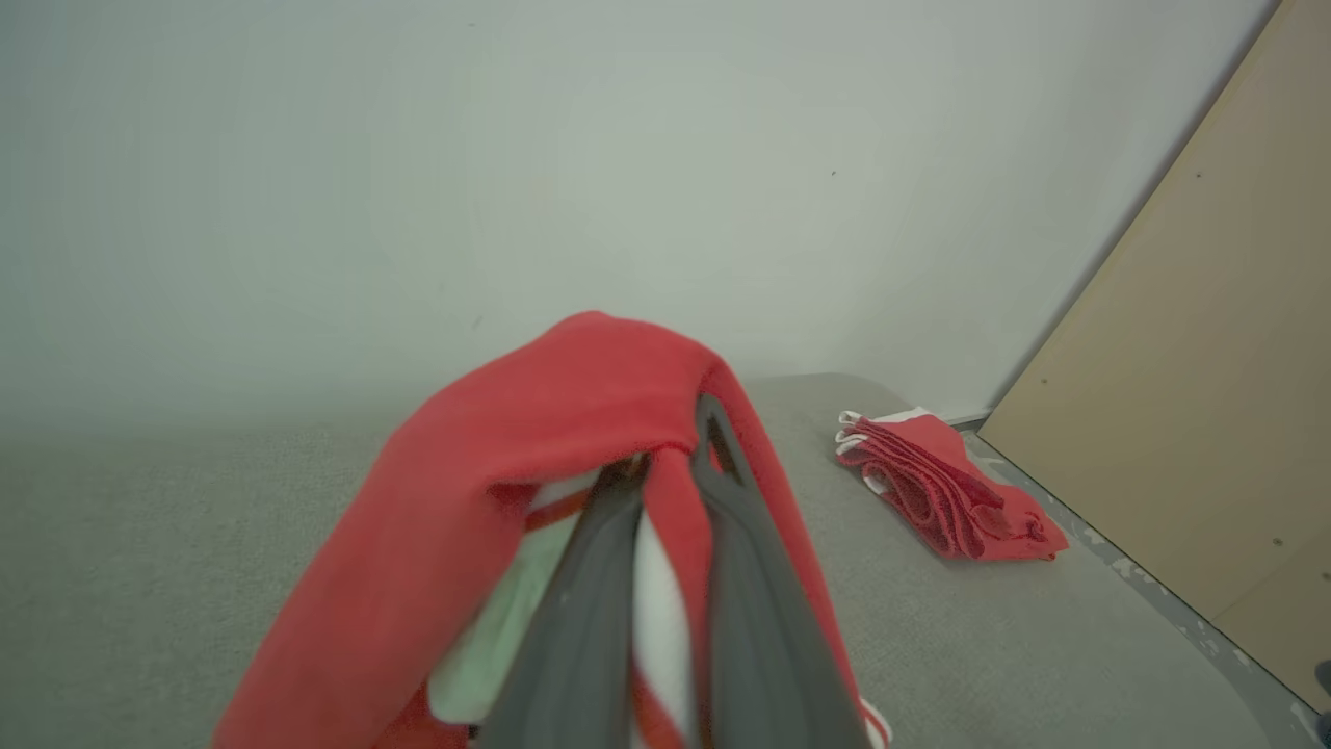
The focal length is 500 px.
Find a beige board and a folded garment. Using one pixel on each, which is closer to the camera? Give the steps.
Beige board: at (1226, 363), depth ≈ 88.1 cm
Folded garment: at (937, 488), depth ≈ 38.2 cm
Compare the depths: 38.2 < 88.1
Closer to the camera: folded garment
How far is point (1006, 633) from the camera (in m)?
0.34
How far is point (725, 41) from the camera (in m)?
0.45
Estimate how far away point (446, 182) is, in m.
0.41
